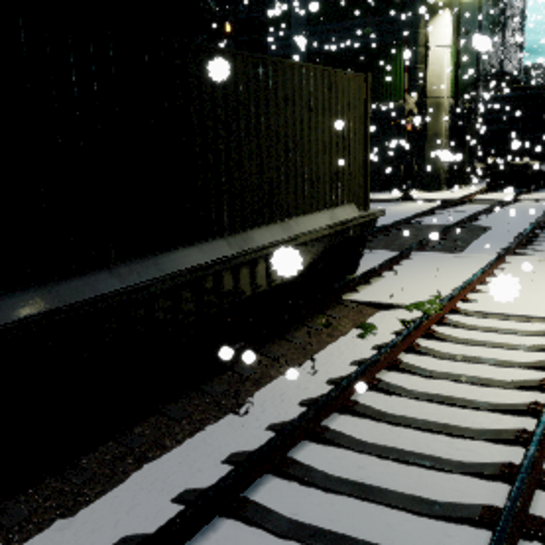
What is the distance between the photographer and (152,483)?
18.5ft

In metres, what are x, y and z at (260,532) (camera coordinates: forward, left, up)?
(4.71, 0.10, -2.01)

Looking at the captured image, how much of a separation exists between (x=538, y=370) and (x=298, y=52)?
33241mm

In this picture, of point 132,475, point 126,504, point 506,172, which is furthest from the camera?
point 506,172

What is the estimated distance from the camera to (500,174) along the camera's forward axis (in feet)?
113

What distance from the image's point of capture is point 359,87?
12469 mm

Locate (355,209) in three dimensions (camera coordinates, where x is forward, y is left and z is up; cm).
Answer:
(1237, -156, 117)

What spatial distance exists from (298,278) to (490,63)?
39.5 m

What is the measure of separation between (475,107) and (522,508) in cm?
4029

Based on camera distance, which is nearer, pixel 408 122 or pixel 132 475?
pixel 132 475

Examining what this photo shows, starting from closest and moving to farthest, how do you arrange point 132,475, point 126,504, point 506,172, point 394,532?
point 394,532, point 126,504, point 132,475, point 506,172

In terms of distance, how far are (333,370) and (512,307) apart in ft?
13.9

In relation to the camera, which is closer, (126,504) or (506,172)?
(126,504)

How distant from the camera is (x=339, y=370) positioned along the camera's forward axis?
825cm

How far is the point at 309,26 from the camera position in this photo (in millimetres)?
37708

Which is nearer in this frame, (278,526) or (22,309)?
(278,526)

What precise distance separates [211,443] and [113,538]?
1811mm

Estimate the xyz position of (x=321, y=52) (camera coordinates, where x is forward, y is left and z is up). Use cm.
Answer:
(3765, -271, 1254)

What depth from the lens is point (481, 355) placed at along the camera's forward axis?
28.5ft

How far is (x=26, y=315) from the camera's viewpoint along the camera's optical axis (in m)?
5.49

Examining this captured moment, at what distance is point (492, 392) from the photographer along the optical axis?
7385 millimetres

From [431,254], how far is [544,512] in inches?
459

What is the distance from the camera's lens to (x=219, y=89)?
27.4ft
